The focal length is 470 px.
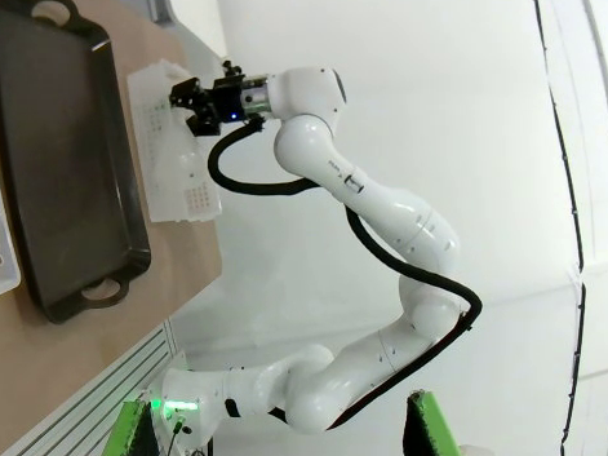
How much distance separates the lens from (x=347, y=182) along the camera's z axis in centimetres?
75.5

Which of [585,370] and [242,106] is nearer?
[242,106]

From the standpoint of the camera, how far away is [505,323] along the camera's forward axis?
5.542 feet

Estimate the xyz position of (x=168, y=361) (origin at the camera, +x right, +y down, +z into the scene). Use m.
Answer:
(-0.333, 0.327, 1.090)

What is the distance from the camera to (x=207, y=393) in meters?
1.020

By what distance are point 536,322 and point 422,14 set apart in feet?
4.051

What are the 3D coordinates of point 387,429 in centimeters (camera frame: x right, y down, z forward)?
(35.2, 80.5, 175.7)

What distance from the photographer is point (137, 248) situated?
2.267 ft

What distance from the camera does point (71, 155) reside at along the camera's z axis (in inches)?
22.06

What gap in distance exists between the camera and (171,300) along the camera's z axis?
0.807 meters

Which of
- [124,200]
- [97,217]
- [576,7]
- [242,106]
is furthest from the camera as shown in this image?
[576,7]

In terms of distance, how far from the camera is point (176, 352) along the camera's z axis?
1.149 metres

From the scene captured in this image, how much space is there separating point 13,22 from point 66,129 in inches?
6.44

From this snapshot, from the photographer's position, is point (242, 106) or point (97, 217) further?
point (242, 106)

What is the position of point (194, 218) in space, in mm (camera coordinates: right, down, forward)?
(-202, -18, 850)

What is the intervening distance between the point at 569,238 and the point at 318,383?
48.38 inches

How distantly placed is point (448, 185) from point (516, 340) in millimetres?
671

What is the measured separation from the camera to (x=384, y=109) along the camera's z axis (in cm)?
163.6

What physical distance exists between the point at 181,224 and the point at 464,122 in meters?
1.140

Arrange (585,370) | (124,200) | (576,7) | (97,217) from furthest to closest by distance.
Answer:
(585,370)
(576,7)
(124,200)
(97,217)

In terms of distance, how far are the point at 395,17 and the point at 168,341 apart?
4.393 feet

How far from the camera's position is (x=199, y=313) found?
6.242 ft
